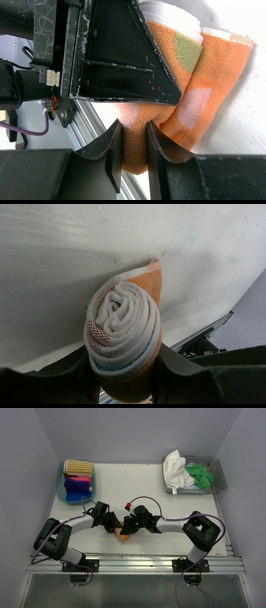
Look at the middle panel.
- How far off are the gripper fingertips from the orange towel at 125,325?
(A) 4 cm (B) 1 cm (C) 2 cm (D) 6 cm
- (D) 6 cm
